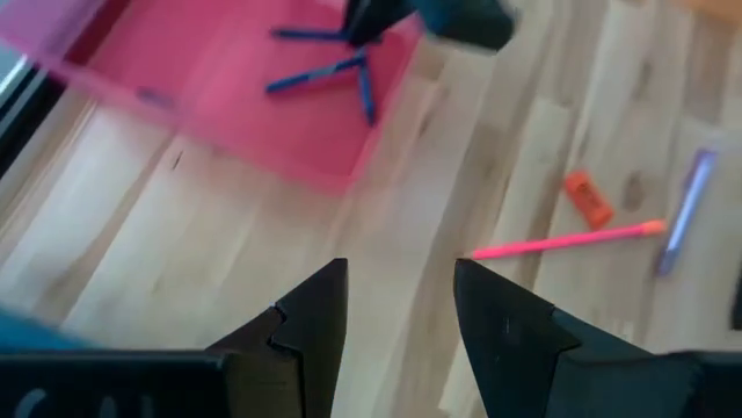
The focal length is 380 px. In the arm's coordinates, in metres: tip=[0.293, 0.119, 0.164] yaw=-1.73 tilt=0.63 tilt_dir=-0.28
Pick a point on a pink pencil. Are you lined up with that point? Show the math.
Pink pencil: at (653, 226)
Where the gripper would land, going straight down: (366, 302)
Offset right in the image ≈ 0.244 m
Offset up in the image ≈ 0.062 m
Image right, in the arm's axes = (cos(yaw), sin(yaw)) = (cos(-1.73), sin(-1.73)) = (-0.159, -0.987)
Image up, in the arm's axes = (-sin(yaw), cos(yaw)) = (0.987, -0.159)
Move = offset right × image right + offset up × image up = 0.244 × (-0.159, -0.987) + 0.062 × (0.987, -0.159) = (0.022, -0.251) m
New position = tip + move = (0.293, 0.119) + (0.022, -0.251) = (0.315, -0.132) m
Length of the move = √(0.022² + (-0.251)²) = 0.252 m
Lined up (within 0.02 m)? 0.252 ≥ 0.02, so no
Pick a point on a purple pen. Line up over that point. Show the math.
Purple pen: at (704, 164)
Where the gripper would land, going straight down: (366, 302)
Offset right in the image ≈ 0.313 m
Offset up in the image ≈ 0.124 m
Image right, in the arm's axes = (cos(yaw), sin(yaw)) = (cos(-1.73), sin(-1.73)) = (-0.159, -0.987)
Image up, in the arm's axes = (-sin(yaw), cos(yaw)) = (0.987, -0.159)
Move = offset right × image right + offset up × image up = 0.313 × (-0.159, -0.987) + 0.124 × (0.987, -0.159) = (0.073, -0.329) m
New position = tip + move = (0.293, 0.119) + (0.073, -0.329) = (0.366, -0.210) m
Length of the move = √(0.073² + (-0.329)²) = 0.337 m
Lined up before the move (within 0.02 m)? 0.337 ≥ 0.02, so no
